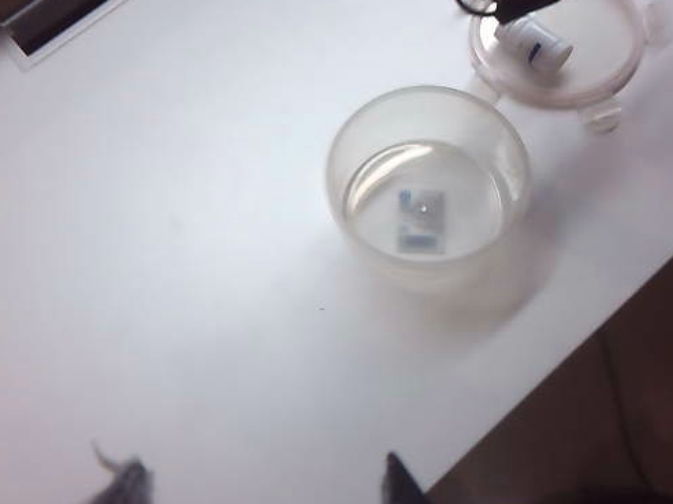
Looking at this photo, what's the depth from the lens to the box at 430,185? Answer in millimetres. 546 millimetres.
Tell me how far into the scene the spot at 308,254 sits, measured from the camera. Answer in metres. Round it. 0.53 metres.
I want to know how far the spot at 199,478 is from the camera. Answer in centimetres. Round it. 48 centimetres.
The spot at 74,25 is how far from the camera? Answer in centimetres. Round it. 64 centimetres.
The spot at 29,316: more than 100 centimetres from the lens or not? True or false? False.
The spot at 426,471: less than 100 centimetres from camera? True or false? True.
